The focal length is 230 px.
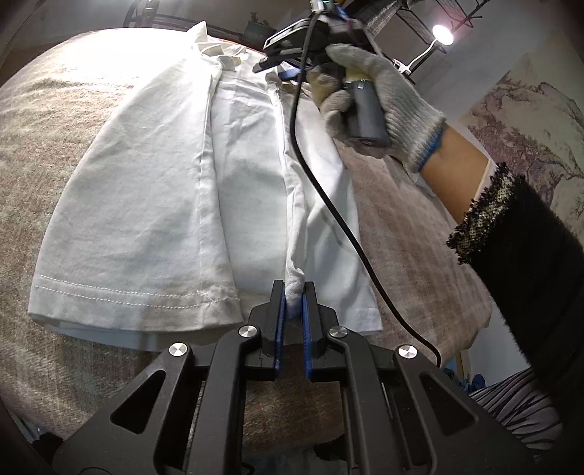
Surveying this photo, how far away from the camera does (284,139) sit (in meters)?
0.185

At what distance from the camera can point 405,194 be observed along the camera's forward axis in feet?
1.093

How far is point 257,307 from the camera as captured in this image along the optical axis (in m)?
0.097

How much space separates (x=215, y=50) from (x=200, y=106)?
16.8cm

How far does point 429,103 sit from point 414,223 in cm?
145.5

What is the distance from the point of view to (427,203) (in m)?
0.394

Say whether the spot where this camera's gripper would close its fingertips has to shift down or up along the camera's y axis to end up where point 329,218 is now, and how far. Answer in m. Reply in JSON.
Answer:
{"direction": "up", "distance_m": 0.045}

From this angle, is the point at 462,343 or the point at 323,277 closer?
the point at 323,277

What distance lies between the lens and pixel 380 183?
292 mm

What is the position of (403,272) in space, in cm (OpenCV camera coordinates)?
(11.3, 4.0, 20.8)

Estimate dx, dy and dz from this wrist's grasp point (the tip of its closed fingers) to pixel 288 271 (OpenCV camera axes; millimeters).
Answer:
(-2, -14, -12)

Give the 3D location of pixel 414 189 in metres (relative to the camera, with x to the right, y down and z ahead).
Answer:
(0.233, -0.084, 0.383)

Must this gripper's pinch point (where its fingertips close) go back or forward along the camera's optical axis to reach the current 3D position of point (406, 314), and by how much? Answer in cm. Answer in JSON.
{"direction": "forward", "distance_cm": 4.9}

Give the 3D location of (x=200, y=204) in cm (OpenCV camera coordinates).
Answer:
(-4.6, -1.4, 10.7)

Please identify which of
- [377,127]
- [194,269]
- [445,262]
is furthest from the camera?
[445,262]

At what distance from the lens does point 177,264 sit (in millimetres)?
88

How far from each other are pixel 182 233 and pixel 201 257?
1.5 cm

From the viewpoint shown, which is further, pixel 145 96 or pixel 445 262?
pixel 445 262

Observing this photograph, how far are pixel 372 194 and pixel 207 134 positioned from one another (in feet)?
0.654

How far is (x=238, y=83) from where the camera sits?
8.87 inches

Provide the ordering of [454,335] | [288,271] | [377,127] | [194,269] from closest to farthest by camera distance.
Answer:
1. [194,269]
2. [288,271]
3. [377,127]
4. [454,335]

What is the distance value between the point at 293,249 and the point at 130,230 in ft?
0.284

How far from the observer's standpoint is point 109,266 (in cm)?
7.1

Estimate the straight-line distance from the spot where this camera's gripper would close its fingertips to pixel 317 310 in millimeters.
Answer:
37

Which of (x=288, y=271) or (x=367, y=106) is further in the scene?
(x=367, y=106)

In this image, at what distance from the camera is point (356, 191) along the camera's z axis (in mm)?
240

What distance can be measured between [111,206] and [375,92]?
22.3 cm
